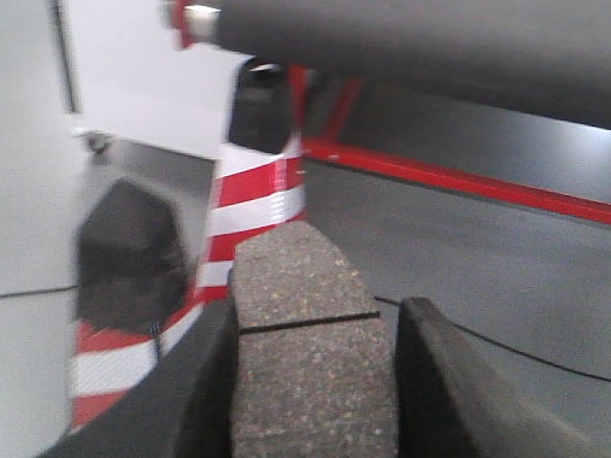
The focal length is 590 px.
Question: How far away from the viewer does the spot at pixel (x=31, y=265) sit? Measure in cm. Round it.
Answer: The depth of the spot at pixel (x=31, y=265) is 149 centimetres.

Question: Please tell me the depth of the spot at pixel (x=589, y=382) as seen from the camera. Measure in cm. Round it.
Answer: The spot at pixel (x=589, y=382) is at a depth of 135 centimetres.

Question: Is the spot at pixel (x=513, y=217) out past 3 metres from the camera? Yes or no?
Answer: no

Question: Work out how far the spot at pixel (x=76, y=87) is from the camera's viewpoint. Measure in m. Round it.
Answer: The spot at pixel (x=76, y=87) sits 1.67 metres from the camera.

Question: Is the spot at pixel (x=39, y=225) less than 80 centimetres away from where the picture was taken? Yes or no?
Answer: no

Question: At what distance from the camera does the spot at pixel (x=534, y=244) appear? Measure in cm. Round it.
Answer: From where the picture was taken, the spot at pixel (x=534, y=244) is about 165 centimetres away.

